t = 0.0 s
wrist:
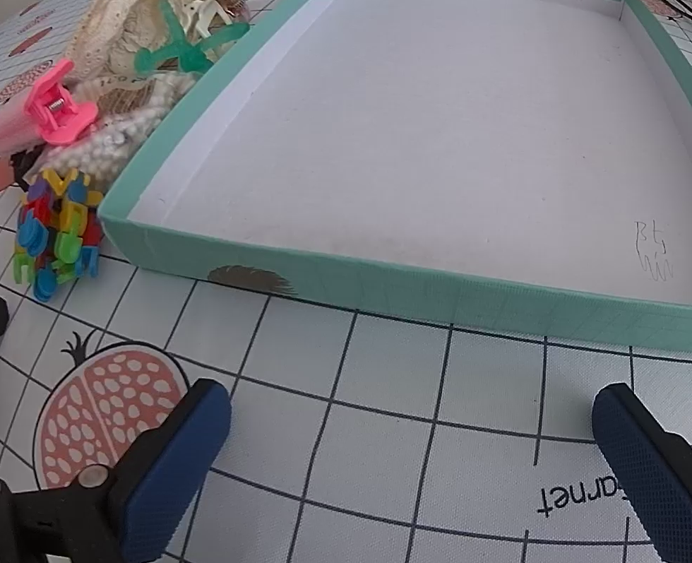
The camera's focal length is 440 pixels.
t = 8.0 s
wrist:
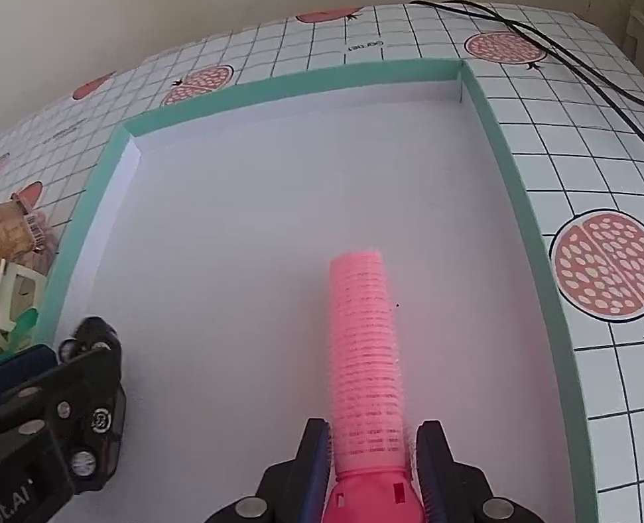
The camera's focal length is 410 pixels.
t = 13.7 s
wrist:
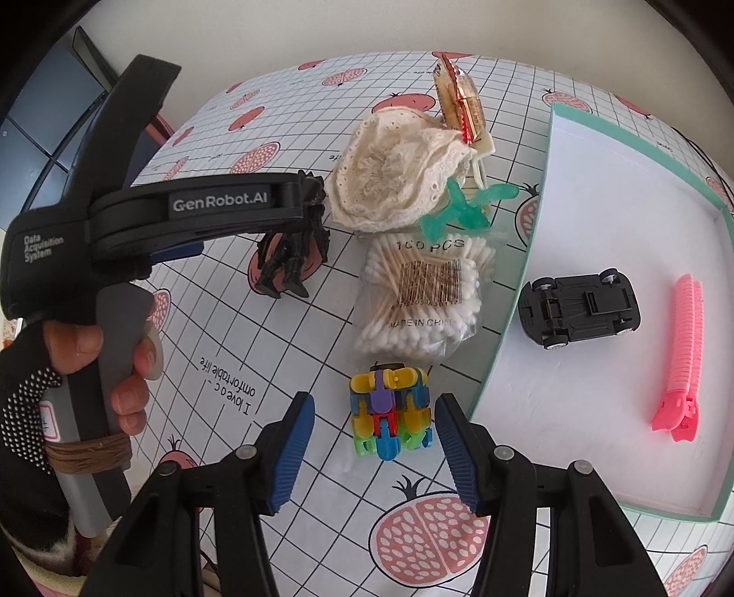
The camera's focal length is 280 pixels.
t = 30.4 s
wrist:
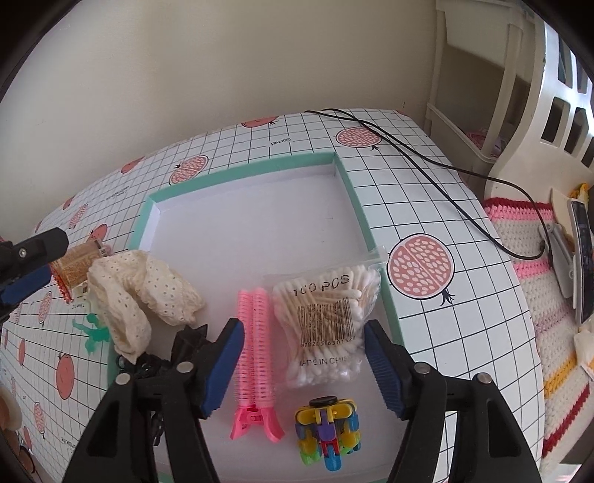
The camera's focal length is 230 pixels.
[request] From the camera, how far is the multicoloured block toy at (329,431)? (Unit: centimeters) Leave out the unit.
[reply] 9.3
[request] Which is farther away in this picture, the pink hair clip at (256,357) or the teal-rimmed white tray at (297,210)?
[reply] teal-rimmed white tray
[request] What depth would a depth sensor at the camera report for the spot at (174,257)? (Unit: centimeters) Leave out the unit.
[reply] 20.6
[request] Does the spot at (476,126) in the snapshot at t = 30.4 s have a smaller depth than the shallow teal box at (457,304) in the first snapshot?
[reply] Nope
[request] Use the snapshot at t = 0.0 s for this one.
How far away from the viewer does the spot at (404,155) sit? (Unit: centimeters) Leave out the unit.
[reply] 16.4
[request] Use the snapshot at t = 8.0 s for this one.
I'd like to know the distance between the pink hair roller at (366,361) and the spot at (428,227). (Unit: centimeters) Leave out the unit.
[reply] 8.3
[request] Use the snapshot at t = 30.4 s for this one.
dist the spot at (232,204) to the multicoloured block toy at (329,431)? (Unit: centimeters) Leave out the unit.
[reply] 22.1
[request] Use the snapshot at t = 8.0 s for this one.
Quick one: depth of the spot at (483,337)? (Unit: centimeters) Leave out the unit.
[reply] 14.6
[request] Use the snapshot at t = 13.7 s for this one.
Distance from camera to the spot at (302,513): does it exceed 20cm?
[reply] Nope
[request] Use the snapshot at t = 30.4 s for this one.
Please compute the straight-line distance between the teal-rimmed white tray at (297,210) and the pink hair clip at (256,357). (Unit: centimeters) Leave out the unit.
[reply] 13.9
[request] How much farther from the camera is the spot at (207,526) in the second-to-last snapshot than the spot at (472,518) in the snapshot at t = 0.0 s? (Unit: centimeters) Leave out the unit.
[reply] 5.2
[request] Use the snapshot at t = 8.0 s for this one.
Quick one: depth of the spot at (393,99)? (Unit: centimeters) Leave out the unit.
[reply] 23.5
